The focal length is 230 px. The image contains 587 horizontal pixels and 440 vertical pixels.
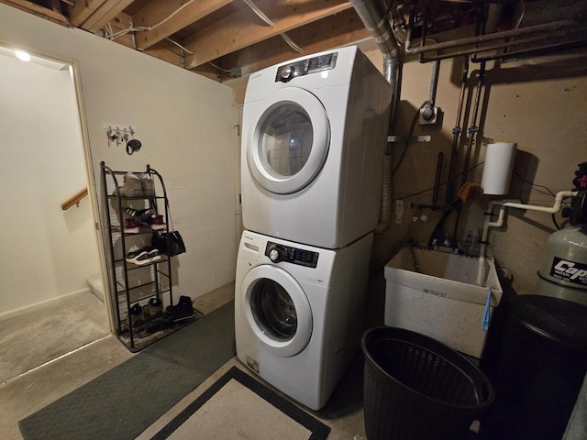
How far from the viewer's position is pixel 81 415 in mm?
1245

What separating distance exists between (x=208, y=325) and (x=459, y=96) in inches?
99.4

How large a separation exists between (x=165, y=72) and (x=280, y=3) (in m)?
1.09

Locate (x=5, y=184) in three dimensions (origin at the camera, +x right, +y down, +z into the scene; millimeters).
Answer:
(-2506, -308, 2008)

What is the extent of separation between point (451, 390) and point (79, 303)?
124 inches

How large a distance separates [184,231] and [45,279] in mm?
1432

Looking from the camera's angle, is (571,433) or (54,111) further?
(54,111)

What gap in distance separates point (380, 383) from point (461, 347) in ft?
1.61

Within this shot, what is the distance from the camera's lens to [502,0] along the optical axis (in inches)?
36.3

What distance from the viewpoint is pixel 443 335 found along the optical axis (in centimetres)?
116

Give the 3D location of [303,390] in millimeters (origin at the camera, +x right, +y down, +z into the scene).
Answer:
(53, 937, 1262)

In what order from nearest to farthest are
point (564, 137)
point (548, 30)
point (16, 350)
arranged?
point (548, 30)
point (564, 137)
point (16, 350)

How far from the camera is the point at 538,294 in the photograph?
3.83 ft

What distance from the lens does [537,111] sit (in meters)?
1.29

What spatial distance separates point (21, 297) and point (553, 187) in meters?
4.13

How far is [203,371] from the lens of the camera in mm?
1539

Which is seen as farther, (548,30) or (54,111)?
(54,111)

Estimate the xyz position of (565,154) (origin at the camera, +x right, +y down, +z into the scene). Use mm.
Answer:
(1482, -357, 1255)

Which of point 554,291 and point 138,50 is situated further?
point 138,50

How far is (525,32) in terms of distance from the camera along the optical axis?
103 cm

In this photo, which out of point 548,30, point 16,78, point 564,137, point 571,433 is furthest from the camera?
point 16,78

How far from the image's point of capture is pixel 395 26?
141 cm

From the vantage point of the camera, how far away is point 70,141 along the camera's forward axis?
7.66 ft
